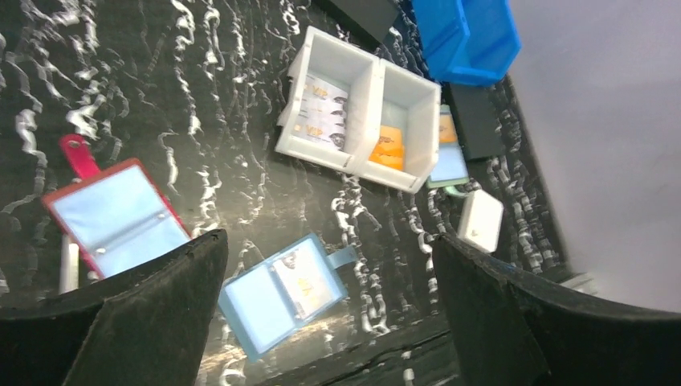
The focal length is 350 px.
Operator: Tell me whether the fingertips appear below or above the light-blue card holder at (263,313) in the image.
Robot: The fingertips appear above the light-blue card holder at (263,313) in the image.
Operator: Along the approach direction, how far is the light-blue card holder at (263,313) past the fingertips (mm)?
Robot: Close to 87 millimetres.
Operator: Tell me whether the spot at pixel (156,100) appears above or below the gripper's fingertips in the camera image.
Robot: In the camera image, the spot at pixel (156,100) is above the gripper's fingertips.
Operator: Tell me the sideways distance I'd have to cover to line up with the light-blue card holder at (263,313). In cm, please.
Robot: Maybe 8.8 centimetres to the left.
